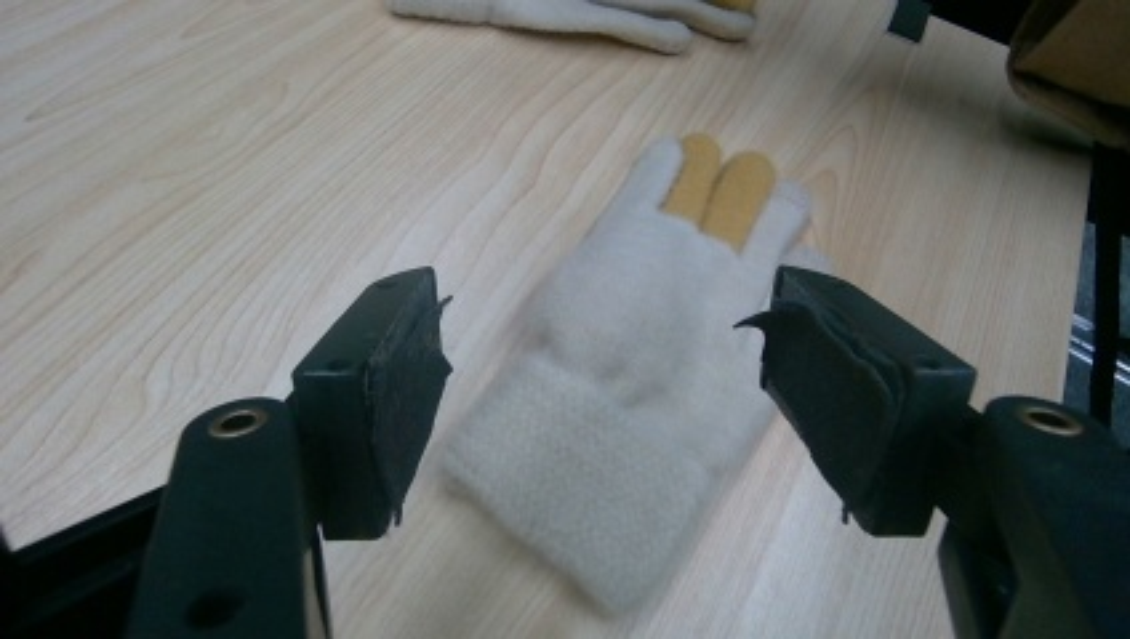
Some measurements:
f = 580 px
> Let's figure out how wide the glove at (622, 416) is. I need it in m.
0.092 m
> Give the depth of the glove at (622, 416) relative to the camera. I need it in m.
0.184 m
